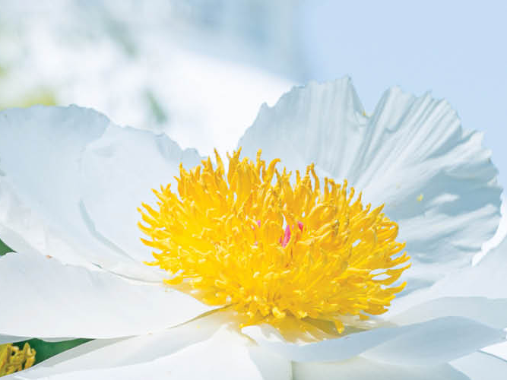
Input: Work out how long the flower center at x=274, y=245 is. No need to be exact. Reply in plain English.
Output: Judging from the image, the flower center at x=274, y=245 is about 60 millimetres long.
